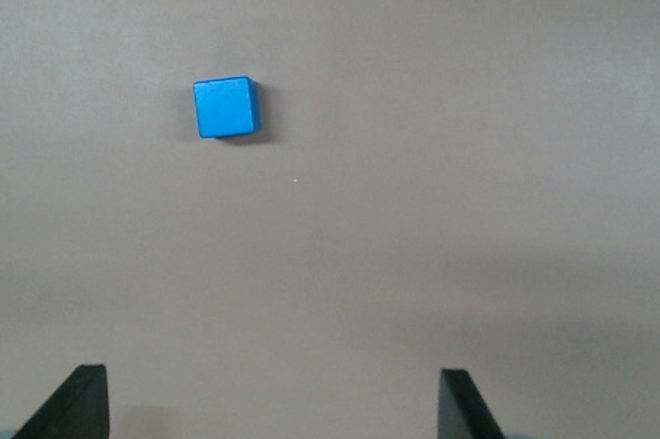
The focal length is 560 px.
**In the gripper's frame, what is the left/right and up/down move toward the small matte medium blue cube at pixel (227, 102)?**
You'd go 6.4 centimetres left and 8.7 centimetres up.

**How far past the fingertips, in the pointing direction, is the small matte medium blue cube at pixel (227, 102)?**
About 34.3 centimetres, forward only.

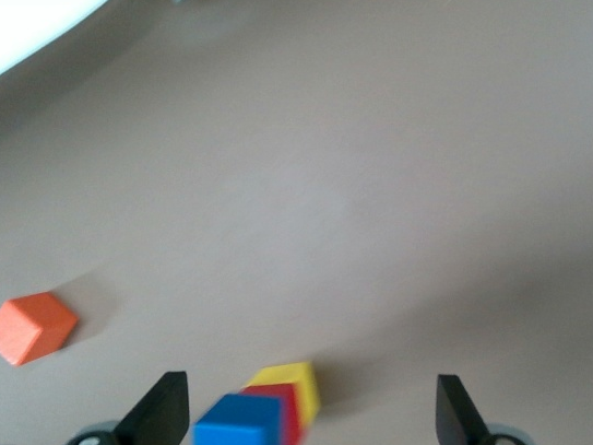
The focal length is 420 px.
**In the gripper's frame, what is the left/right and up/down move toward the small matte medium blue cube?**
You'd go 5.9 centimetres left and 8.6 centimetres down.

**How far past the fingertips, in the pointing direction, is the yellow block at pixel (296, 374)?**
About 22.0 centimetres, forward only.

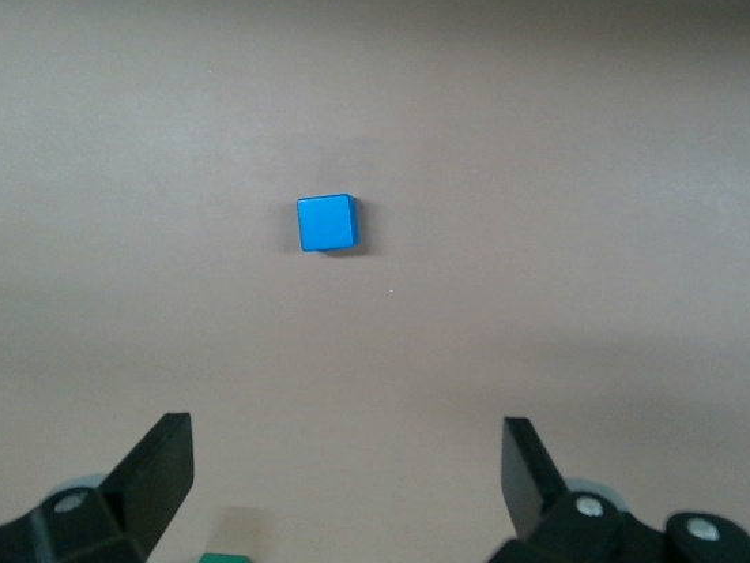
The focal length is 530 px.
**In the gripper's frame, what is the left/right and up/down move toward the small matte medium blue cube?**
You'd go 4.2 centimetres left and 3.9 centimetres up.

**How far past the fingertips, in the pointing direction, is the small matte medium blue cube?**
About 33.4 centimetres, forward only.

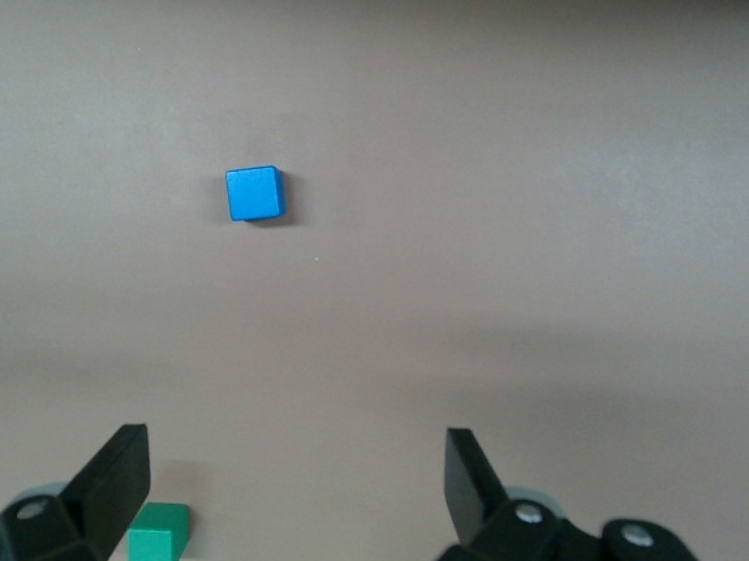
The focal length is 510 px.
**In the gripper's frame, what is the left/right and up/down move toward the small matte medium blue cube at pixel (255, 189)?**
You'd go 6.4 centimetres left and 8.7 centimetres up.

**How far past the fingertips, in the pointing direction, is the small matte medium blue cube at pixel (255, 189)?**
About 34.4 centimetres, forward only.

